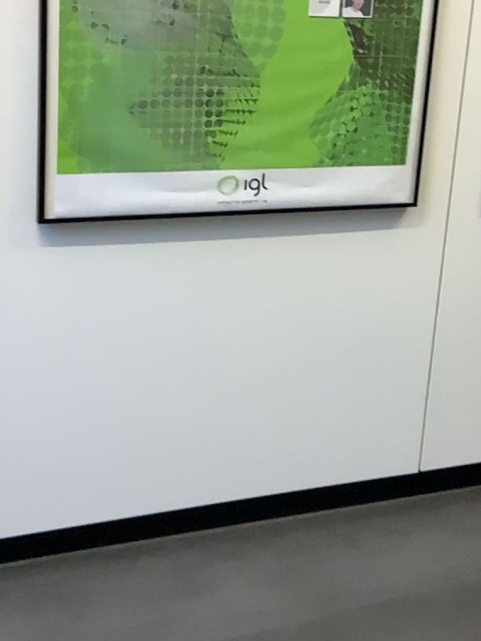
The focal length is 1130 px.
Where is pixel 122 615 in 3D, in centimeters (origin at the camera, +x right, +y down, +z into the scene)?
(-25, 64, 261)

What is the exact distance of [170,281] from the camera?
2651 millimetres

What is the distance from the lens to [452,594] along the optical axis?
2742 mm

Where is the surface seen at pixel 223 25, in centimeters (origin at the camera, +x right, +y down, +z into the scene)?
(-4, -64, 243)

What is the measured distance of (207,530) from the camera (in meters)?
2.91

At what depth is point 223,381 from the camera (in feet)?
9.20

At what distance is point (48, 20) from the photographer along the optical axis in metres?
2.32

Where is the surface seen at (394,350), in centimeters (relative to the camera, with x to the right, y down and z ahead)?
(40, 8, 294)

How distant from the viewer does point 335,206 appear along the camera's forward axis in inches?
106

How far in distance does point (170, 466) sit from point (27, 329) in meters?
0.53

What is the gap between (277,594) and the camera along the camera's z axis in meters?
2.71

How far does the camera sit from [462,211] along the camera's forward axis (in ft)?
9.34

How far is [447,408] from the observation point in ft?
10.1
